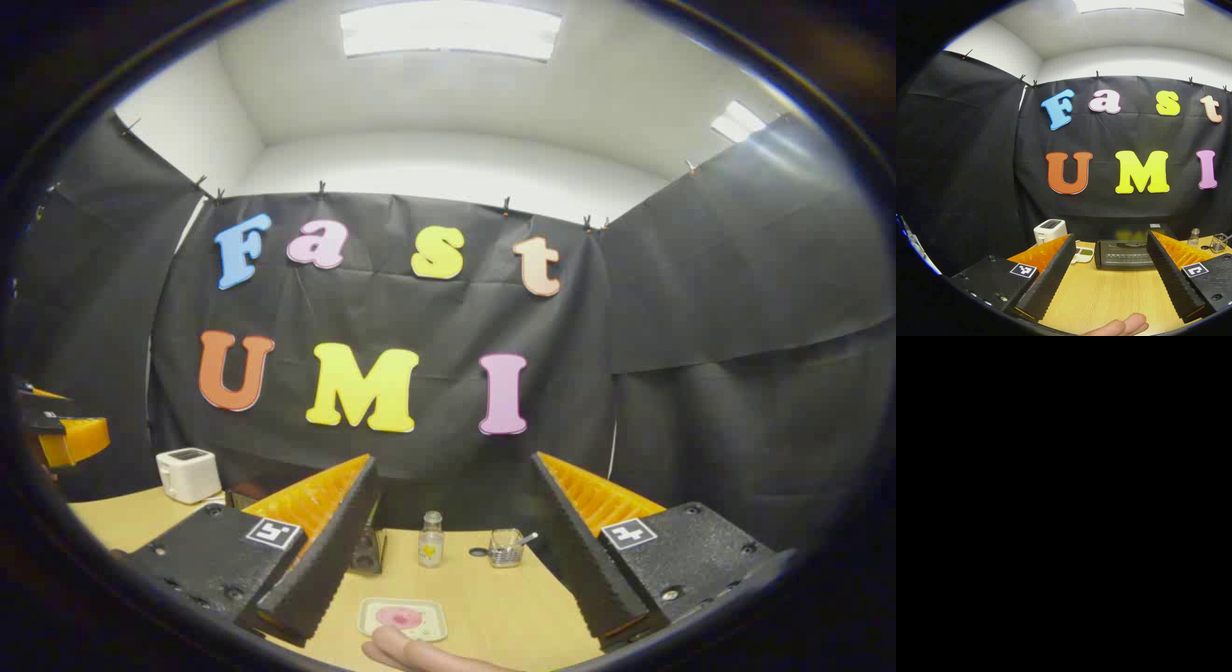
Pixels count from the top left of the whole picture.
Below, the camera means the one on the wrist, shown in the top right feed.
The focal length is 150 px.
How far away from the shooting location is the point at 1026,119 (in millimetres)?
1019

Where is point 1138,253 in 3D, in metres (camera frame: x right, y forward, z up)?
(0.247, 0.417, -0.368)

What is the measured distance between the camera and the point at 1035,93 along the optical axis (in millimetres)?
1076

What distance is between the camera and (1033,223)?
98.7cm

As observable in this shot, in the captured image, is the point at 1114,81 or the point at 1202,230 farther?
the point at 1114,81

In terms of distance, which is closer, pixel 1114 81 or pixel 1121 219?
pixel 1121 219

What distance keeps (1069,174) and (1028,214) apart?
1.467ft

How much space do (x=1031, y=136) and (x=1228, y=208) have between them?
143.9 centimetres

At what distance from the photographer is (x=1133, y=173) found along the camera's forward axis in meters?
0.796

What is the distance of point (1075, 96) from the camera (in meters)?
0.975

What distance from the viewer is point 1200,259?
50 mm

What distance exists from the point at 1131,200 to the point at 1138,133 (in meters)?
0.468

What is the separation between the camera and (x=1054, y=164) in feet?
3.141

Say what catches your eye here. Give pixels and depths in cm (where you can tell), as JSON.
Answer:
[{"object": "little glass bottle", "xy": [1194, 236]}, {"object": "white toaster", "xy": [1050, 230], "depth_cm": 67.1}, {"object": "wire cup", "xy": [1217, 242]}, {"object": "wooden table", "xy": [1106, 294]}, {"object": "black electric oven", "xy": [1123, 254], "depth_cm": 44.0}]

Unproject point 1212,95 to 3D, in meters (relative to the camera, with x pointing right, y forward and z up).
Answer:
(1.051, 0.572, 0.683)

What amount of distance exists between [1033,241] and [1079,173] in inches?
26.53

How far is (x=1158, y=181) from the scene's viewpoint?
734 mm

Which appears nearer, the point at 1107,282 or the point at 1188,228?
the point at 1107,282
